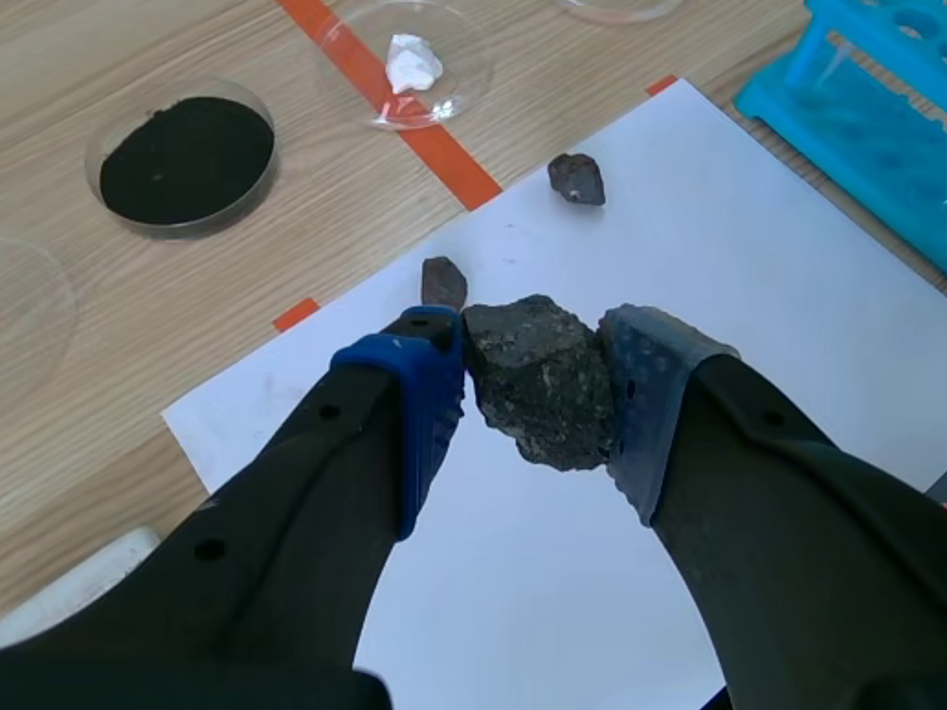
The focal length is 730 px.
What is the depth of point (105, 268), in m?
0.314
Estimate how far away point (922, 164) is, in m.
0.320
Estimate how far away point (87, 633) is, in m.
0.066
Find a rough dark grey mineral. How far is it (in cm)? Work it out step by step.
Location: (534, 360)
Endpoints: (526, 299), (553, 467)
Span in the image = √((553 - 526)² + (467 - 299)²) = 170 px
Physical span ≈ 3.3 cm
Distance from the camera = focal length × physical span / span in the image = 730 × 3.3 / 170 = 14.2 cm
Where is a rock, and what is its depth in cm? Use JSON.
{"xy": [445, 283], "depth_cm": 28.9}
